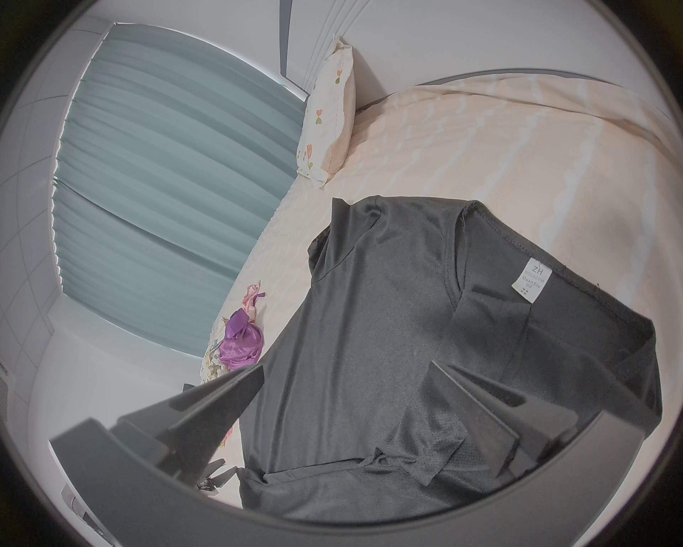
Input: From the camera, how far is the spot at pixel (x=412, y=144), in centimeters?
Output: 27.7cm
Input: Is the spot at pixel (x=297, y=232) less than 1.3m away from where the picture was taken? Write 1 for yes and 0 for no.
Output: 1
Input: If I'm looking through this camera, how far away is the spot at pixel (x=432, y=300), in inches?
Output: 6.0in
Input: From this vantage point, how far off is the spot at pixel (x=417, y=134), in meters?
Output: 0.275m
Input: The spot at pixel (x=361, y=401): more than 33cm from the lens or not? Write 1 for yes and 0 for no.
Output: 0
